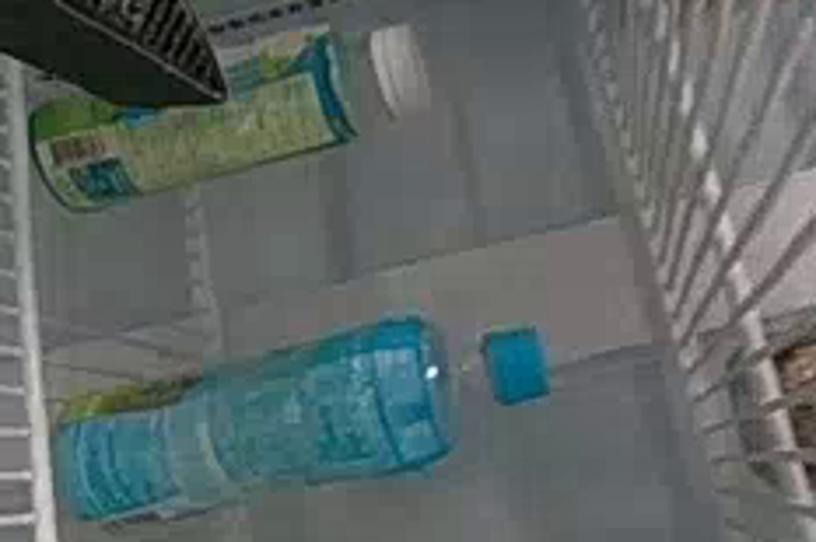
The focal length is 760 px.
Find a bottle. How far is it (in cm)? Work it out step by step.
Location: (334, 410)
Endpoints: (56, 459), (545, 369)
Size in the image = √((545 - 56)² + (459 - 369)²) = 497 px
Real size ≈ 19.8 cm
Distance = focal length × real size / size in the image = 760 × 19.8 / 497 = 30.3 cm
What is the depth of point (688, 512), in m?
0.46
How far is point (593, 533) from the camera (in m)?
0.46
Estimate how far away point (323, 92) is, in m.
0.33
